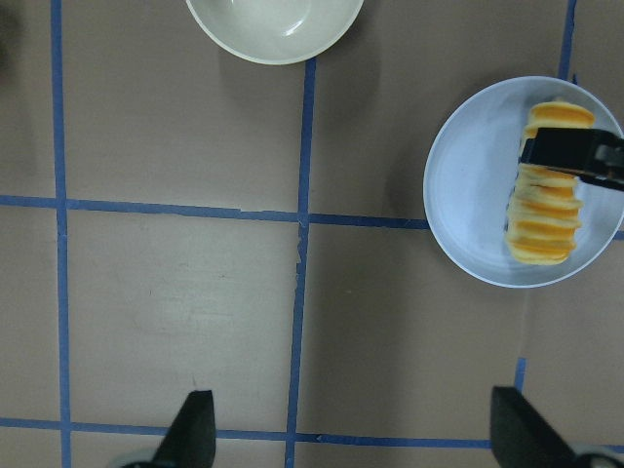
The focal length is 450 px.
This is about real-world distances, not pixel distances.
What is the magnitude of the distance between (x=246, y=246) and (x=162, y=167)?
0.367ft

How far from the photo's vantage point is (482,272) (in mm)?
444

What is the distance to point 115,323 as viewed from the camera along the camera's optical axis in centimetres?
46.5

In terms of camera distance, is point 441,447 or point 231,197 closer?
point 231,197

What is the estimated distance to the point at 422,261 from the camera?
1.516 ft

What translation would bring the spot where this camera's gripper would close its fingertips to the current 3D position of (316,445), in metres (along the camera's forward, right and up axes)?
(0.330, -0.010, -0.169)

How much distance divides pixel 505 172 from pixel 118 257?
0.40 m

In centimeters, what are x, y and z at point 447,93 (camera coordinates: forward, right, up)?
(43.7, 12.8, 13.8)

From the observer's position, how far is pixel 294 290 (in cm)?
46.3

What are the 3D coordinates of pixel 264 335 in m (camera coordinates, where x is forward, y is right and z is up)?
(0.470, -0.052, -0.104)

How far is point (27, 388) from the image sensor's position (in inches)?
18.64

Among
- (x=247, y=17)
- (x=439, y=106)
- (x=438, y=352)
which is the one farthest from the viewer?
(x=438, y=352)

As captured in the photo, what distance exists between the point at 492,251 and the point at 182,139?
32.8 centimetres

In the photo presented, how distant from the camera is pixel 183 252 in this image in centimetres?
45.5

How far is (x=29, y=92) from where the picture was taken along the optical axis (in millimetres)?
428

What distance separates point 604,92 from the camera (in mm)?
441

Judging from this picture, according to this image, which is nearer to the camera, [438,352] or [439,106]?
[439,106]

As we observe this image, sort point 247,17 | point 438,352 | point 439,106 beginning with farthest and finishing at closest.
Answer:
point 438,352 > point 439,106 > point 247,17

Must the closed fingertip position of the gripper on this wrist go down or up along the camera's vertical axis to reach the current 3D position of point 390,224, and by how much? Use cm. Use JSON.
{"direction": "up", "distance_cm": 6.9}

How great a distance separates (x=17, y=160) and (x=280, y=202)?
25.8 centimetres

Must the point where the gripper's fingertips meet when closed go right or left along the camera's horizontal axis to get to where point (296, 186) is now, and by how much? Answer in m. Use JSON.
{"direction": "left", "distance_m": 0.030}

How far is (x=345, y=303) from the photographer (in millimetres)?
466

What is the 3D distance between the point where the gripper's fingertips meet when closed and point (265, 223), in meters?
0.31

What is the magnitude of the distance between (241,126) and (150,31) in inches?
4.70

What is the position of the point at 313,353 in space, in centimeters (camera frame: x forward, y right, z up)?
(47.4, -0.1, -12.3)

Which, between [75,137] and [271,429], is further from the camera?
[271,429]

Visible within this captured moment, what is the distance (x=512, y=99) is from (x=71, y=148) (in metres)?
0.42
